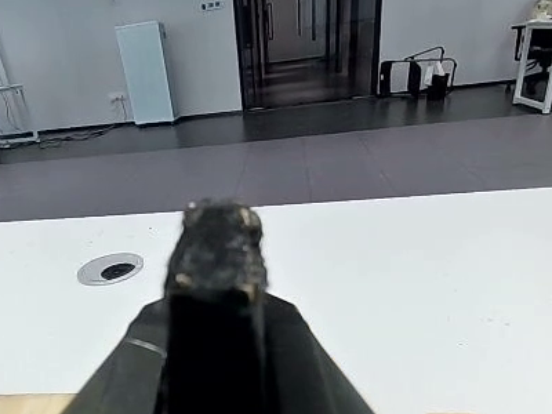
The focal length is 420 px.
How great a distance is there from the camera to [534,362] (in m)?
0.222

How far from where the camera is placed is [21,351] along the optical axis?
0.242 meters

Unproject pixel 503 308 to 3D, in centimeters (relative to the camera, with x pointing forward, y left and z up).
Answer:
(26.8, -13.7, -6.3)

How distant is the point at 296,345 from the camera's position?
7.2 cm

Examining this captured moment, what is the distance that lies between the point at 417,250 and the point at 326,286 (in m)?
0.088

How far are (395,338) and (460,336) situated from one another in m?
0.035

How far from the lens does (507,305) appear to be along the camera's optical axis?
0.271 m

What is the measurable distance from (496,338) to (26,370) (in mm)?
272

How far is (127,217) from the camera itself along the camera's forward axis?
45.2 cm

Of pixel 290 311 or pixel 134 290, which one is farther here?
pixel 134 290

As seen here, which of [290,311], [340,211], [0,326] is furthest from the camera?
[340,211]

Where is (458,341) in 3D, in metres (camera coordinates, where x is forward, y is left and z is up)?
(0.239, -0.101, -0.076)

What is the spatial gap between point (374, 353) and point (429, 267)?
112 millimetres

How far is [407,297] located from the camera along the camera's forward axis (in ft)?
0.930

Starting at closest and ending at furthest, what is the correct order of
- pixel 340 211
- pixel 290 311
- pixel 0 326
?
pixel 290 311
pixel 0 326
pixel 340 211

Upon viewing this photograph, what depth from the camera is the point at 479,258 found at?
32.7cm

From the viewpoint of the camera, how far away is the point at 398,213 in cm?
41.5

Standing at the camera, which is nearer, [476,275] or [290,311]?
[290,311]

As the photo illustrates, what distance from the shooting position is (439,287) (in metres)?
0.293

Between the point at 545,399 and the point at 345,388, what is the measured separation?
0.180 meters

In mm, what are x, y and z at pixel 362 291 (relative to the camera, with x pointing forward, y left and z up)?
(291, -59, -59)

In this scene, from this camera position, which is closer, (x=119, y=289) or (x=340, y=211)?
(x=119, y=289)

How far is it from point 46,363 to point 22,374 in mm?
14
